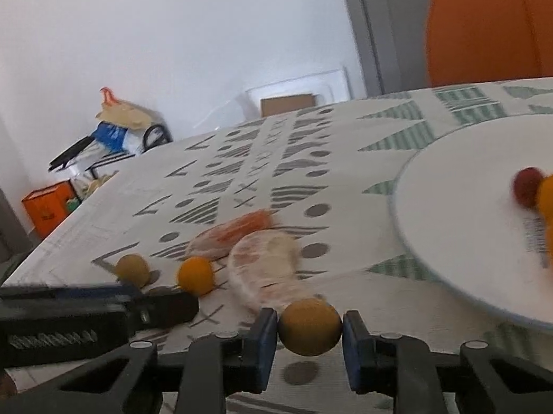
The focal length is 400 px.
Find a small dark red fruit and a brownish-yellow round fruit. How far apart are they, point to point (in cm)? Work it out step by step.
Small dark red fruit: at (528, 179), depth ≈ 21.5 cm
Brownish-yellow round fruit: at (311, 324), depth ≈ 12.8 cm
Offset in the image plane ≈ 14.6 cm
Depth offset = 21.5 - 12.8 = 8.7 cm
Distance = √(offset in the image plane² + depth offset²) = √(14.6² + 8.7²) = 17.0 cm
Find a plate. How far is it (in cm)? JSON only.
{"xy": [458, 217], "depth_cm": 22.2}
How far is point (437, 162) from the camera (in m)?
0.245
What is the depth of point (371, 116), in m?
0.427
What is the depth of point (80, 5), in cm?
150.8
